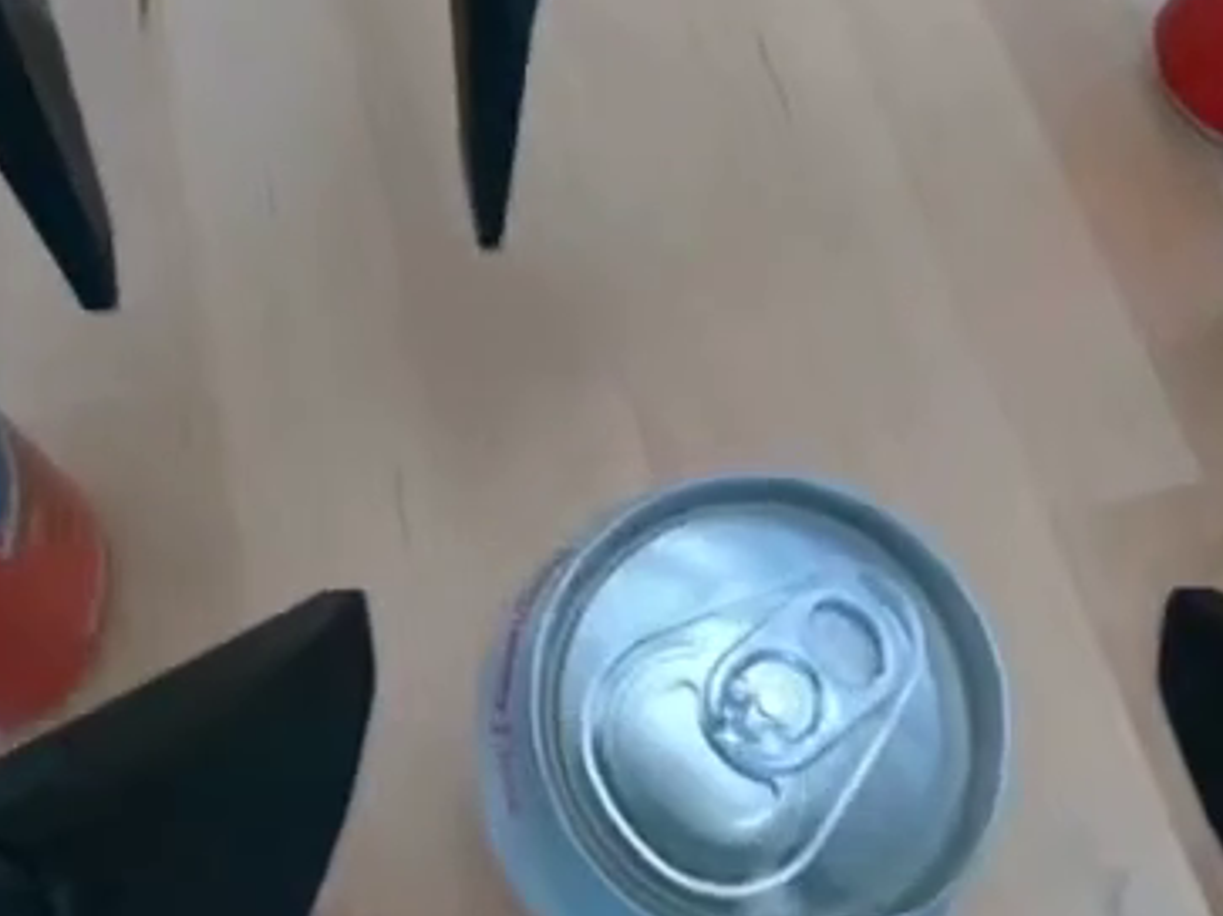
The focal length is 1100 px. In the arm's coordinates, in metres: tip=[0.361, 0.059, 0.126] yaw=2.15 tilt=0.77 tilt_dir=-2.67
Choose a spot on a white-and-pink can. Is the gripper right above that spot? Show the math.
White-and-pink can: at (742, 742)
Where the gripper would land: (731, 693)
Error right in the picture ≈ 0.001 m
Error up in the picture ≈ -0.006 m
Picture right, in the arm's axes = (cos(yaw), sin(yaw)) = (cos(2.15), sin(2.15)) = (-0.547, 0.837)
Picture up, in the arm's axes = (-sin(yaw), cos(yaw)) = (-0.837, -0.547)
Move = error right × picture right + error up × picture up = 0.001 × (-0.547, 0.837) + (-0.006) × (-0.837, -0.547) = (0.004, 0.004) m
Goal = tip + move = (0.361, 0.059) + (0.004, 0.004) = (0.365, 0.063) m
Distance to move = √(0.004² + 0.004²) = 0.006 m
Lined up (within 0.02 m)? 0.006 < 0.02, so yes
